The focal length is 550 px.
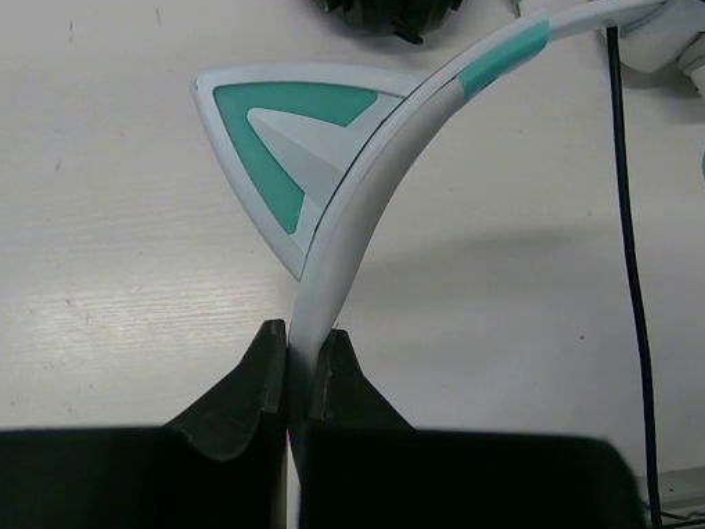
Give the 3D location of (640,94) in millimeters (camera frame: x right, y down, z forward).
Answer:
(227, -134, 439)

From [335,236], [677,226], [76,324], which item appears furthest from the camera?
[677,226]

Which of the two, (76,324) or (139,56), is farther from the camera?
(139,56)

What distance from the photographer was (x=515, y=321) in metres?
0.401

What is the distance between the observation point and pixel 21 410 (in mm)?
354

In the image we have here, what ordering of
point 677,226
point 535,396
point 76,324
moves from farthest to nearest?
point 677,226 > point 535,396 > point 76,324

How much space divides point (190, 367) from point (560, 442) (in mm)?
361

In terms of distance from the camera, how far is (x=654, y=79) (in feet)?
1.448

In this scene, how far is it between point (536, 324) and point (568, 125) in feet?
0.516

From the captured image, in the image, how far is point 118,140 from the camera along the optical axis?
1.268 ft

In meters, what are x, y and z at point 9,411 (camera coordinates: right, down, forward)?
(-0.232, 0.100, 0.353)

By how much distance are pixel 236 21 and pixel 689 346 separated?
1.377ft

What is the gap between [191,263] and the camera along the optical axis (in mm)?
381

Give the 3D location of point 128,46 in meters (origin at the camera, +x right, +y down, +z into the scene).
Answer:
(-0.166, -0.161, 0.397)

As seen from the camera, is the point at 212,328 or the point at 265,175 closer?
the point at 265,175

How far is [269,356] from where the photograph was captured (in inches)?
4.42

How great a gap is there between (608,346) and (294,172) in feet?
1.174

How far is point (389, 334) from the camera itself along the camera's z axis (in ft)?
1.278

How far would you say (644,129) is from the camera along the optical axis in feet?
1.426

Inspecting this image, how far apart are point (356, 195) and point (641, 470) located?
38.4 centimetres

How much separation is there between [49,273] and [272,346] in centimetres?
31.6

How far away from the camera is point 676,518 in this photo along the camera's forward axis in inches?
15.49

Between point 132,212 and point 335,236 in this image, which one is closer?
point 335,236
